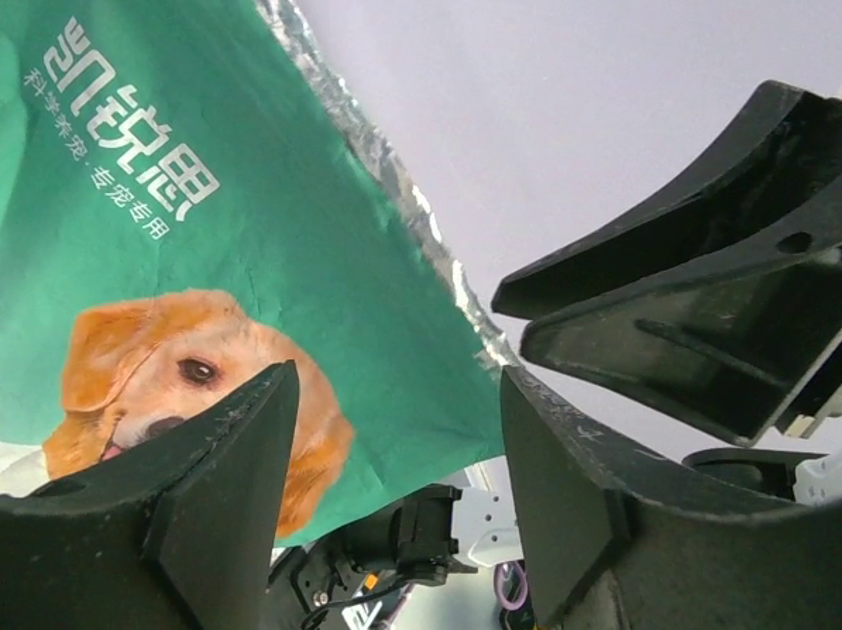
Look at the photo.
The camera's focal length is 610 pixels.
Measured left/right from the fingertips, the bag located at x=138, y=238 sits 8.3 cm to the left.
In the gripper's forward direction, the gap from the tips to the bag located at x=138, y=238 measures 5.6 cm.
